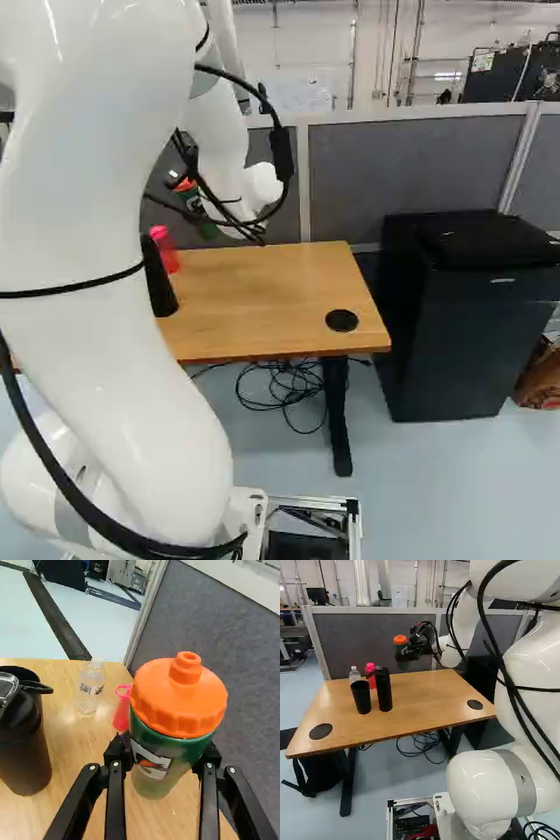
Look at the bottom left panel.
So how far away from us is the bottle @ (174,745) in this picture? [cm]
8.0 centimetres

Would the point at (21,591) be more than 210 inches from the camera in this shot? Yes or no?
no

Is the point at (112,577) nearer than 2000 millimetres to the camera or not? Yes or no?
no

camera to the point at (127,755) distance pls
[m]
0.130 metres

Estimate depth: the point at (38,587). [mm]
2747 millimetres

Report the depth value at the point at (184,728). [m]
0.072 metres

